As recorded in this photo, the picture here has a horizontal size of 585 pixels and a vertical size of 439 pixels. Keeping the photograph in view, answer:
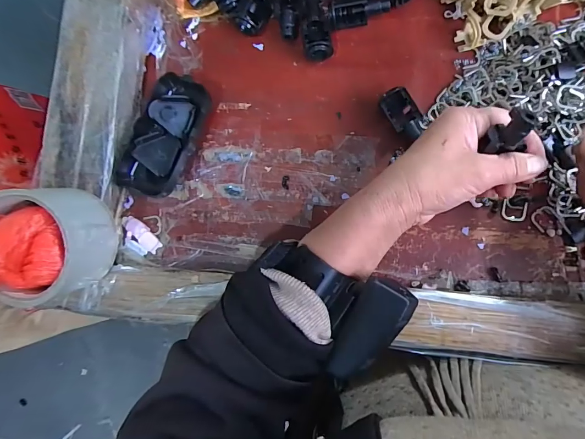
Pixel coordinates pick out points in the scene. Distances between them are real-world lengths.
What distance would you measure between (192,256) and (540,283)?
0.963 feet

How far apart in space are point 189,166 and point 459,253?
249mm

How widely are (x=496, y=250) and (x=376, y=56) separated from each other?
0.647 ft

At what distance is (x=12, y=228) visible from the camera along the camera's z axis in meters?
0.27

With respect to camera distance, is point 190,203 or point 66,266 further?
point 190,203

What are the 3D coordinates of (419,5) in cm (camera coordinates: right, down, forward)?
(11.5, -19.3, 29.5)

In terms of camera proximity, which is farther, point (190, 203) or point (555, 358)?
point (190, 203)

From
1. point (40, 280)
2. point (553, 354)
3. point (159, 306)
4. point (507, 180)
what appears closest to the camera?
point (507, 180)

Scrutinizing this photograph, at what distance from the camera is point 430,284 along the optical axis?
282 mm

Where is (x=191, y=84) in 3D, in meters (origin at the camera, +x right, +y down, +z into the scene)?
(-0.091, -0.124, 0.321)

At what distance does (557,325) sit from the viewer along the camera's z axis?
0.817ft

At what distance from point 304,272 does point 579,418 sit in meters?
0.20

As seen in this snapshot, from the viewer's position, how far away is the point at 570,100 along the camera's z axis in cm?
25.8

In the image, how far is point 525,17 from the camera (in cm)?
27.3

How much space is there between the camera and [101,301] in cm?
32.9

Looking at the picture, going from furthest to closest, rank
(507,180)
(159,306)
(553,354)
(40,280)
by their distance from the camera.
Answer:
(159,306) → (40,280) → (553,354) → (507,180)

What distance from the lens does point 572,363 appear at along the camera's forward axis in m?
0.24

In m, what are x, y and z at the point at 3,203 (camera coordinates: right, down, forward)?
(-0.227, -0.014, 0.298)

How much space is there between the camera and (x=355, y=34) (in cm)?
30.8

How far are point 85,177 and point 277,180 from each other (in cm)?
16.6

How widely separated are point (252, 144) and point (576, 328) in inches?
11.73

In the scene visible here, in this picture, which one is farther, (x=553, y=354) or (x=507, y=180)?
(x=553, y=354)

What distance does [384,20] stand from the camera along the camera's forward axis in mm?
301
